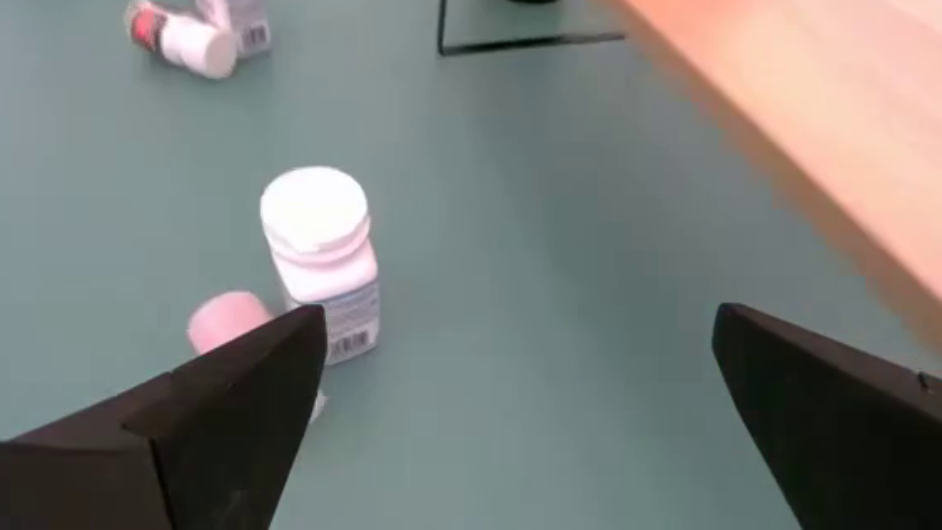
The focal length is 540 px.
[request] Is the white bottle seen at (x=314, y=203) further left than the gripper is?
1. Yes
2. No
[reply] 1. Yes
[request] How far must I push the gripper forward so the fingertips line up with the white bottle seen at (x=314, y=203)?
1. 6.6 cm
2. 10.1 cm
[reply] 2. 10.1 cm
